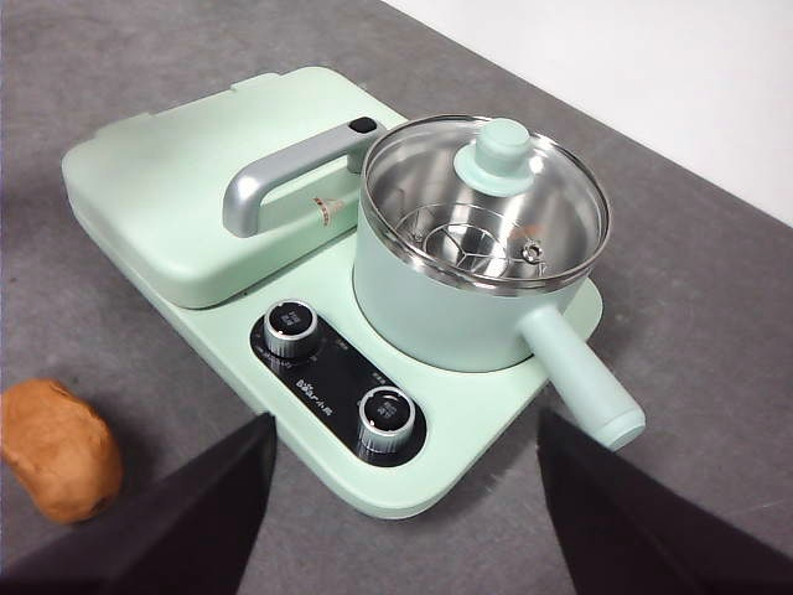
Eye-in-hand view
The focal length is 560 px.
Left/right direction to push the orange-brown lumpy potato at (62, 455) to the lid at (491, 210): right.
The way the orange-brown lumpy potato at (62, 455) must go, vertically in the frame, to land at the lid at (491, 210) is up.
